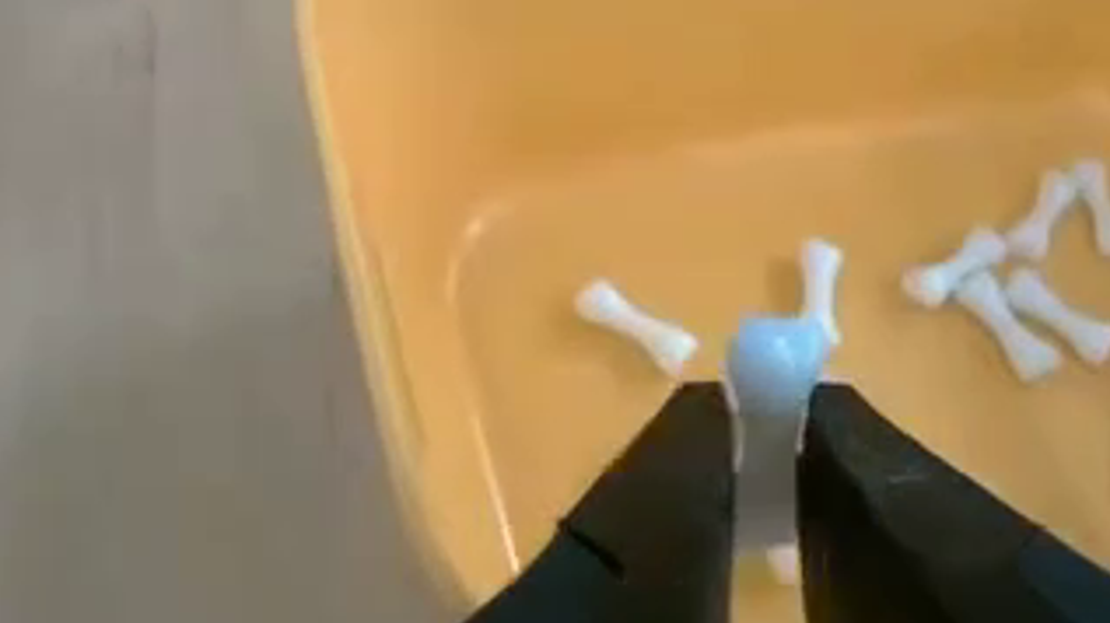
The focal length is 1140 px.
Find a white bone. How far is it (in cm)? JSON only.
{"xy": [600, 302], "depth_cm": 21.8}
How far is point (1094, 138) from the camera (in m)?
0.264
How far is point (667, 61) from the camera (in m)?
0.227
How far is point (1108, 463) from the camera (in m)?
0.215
